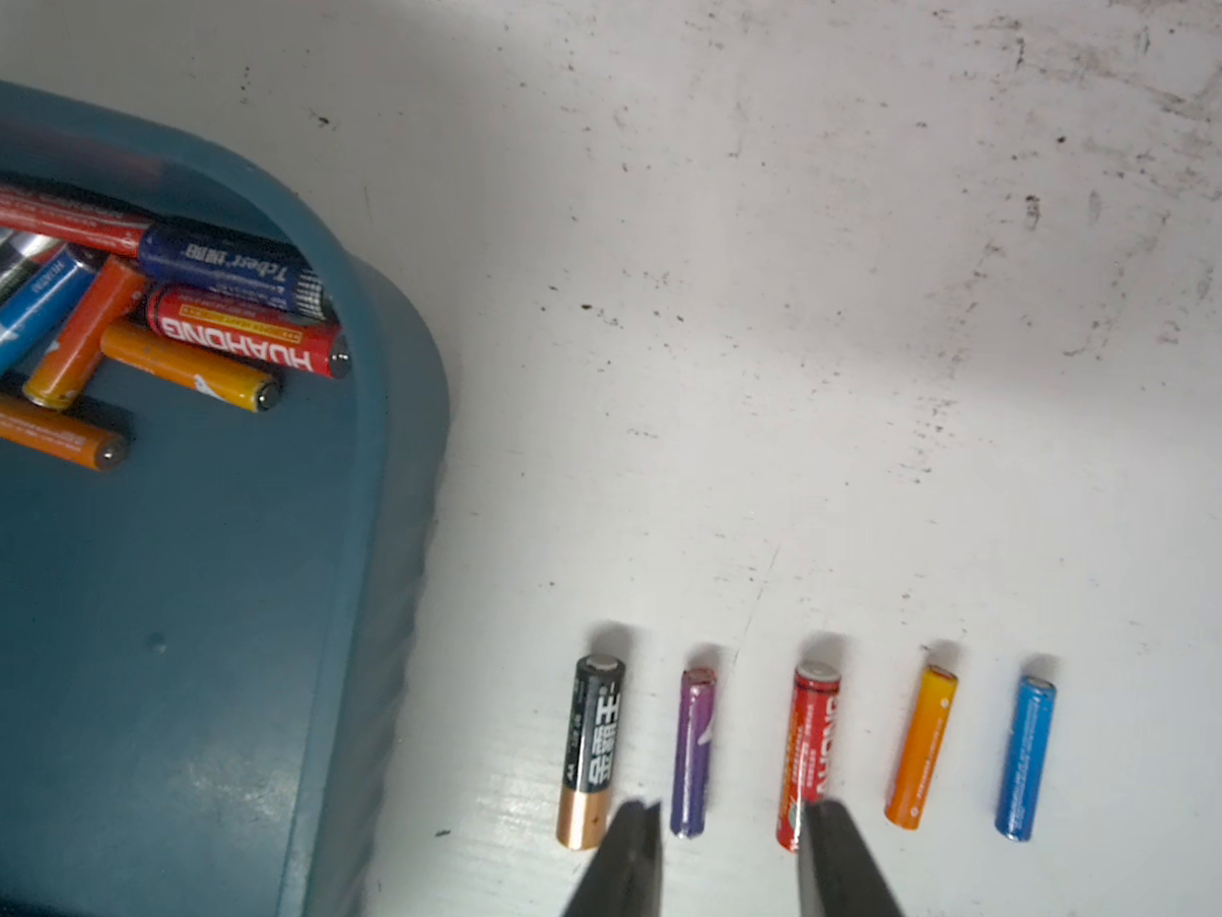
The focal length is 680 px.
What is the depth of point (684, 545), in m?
0.196
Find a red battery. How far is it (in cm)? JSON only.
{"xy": [817, 679], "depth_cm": 18.7}
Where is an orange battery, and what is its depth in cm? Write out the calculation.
Pixel: (201, 371)
Edges: (103, 335), (277, 398)
Span in the image = sqrt((277 - 103)^2 + (398 - 335)^2) = 185 px
Physical span: about 4.7 cm
Depth = focal length * physical span / span in the image = 680 * 4.7 / 185 = 17.3 cm
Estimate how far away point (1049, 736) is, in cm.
19.6
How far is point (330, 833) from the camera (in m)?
0.141
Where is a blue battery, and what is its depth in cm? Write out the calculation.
Pixel: (1033, 693)
Edges: (1011, 839), (1039, 679)
Span in the image = sqrt((1039 - 1011)^2 + (839 - 679)^2) = 162 px
Physical span: about 4.4 cm
Depth = focal length * physical span / span in the image = 680 * 4.4 / 162 = 18.5 cm
